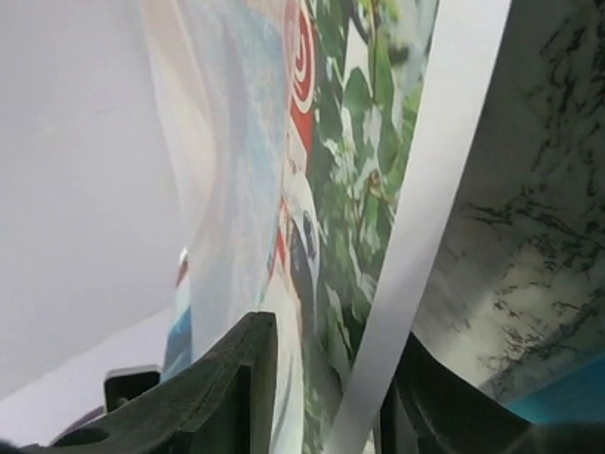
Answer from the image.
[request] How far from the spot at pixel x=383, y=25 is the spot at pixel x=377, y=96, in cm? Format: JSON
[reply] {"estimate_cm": 1.3}
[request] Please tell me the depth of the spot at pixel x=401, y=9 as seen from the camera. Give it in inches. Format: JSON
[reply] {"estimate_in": 3.9}
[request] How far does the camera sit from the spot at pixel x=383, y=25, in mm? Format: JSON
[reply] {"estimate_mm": 105}
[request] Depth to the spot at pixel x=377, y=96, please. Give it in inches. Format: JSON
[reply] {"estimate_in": 4.3}
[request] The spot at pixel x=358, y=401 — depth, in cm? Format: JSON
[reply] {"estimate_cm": 11.9}
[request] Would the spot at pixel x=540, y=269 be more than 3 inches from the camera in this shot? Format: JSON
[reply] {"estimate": true}
